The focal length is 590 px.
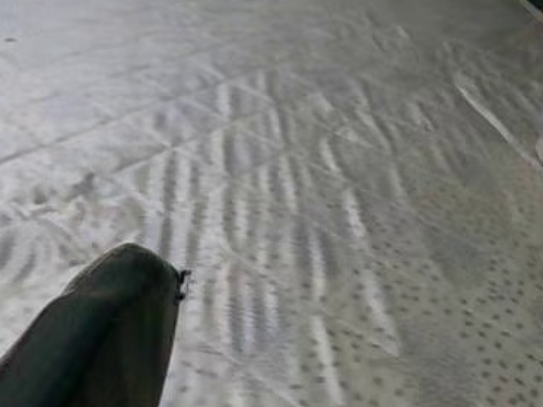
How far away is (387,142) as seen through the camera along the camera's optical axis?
814 millimetres

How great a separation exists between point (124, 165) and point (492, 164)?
0.475 meters

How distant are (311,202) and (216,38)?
0.469m

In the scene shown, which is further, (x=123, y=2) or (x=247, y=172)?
(x=123, y=2)

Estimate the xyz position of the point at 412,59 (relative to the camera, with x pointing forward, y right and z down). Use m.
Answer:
(1.054, 0.248, -0.252)

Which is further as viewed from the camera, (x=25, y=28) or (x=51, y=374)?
(x=25, y=28)

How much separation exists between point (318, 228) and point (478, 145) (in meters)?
0.325

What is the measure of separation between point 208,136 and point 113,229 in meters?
0.211

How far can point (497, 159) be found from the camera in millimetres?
809

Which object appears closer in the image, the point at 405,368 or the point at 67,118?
the point at 405,368

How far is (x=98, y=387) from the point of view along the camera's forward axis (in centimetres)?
6.8

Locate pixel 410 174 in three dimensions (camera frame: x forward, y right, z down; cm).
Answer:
(75.4, 17.8, -3.6)

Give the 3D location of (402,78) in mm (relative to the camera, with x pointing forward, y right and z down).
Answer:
(988, 216, -205)

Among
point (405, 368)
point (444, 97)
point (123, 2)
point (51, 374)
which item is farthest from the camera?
point (123, 2)

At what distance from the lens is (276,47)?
1032 mm

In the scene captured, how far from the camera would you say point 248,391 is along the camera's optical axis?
0.467 metres

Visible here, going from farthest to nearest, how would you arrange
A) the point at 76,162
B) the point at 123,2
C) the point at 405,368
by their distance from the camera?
the point at 123,2 > the point at 76,162 > the point at 405,368

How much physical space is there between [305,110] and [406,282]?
359mm

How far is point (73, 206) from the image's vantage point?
645 millimetres

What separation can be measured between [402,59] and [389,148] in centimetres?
31.4

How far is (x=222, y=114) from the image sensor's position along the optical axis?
2.717ft

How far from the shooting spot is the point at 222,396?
463 mm

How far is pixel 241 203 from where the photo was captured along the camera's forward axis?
672 millimetres
